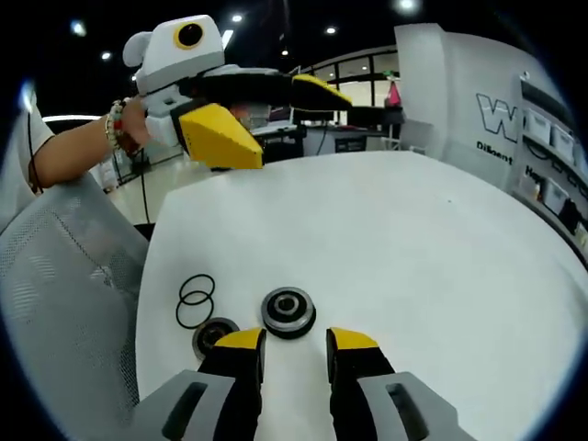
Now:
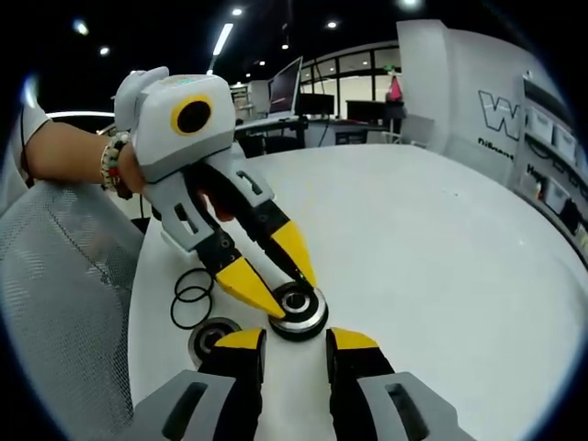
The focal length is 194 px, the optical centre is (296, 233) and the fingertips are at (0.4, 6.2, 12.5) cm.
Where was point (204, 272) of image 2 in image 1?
[206, 277]
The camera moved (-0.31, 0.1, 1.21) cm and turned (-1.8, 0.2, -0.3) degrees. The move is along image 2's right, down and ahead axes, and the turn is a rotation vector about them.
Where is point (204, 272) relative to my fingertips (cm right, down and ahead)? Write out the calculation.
Match in image 1: (206, 277)
Lens distortion: small
With the camera's turn undone = (206, 277) rotated by (1.8, -0.2, 0.3) degrees = (206, 270)
Disparity in x = 206 - 204 = 2 px, too small to triangulate
Estimated depth ≈ 18.1 cm
Right of the camera ≈ -9.4 cm
Down from the camera ≈ 4.0 cm
Offset = (right, down, depth) - fingertips = (-9.4, 4.0, 18.1) - (0.4, 6.2, 12.5) = (-9.8, -2.2, 5.6) cm
Would the fingertips close on that exact spot? no
